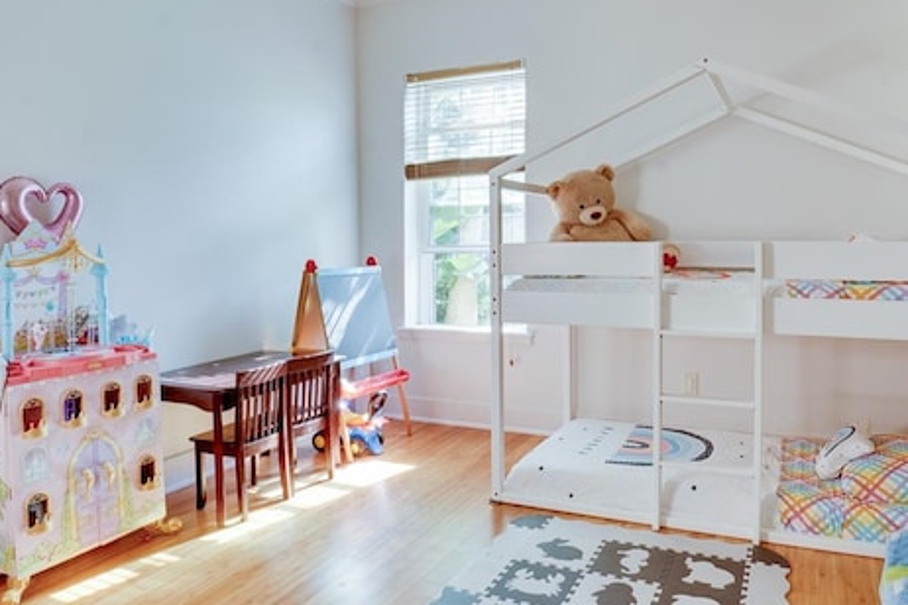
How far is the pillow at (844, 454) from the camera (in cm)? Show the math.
Endpoints: (814, 470), (868, 432)
Actual size ≈ 26.7 cm
Size in the image = √((868 − 814)² + (470 − 432)²) = 66 px
Focal length ≈ 800 px
Distance from the camera = focal length × actual size / size in the image = 800 × 26.7 / 66 = 323.6 cm
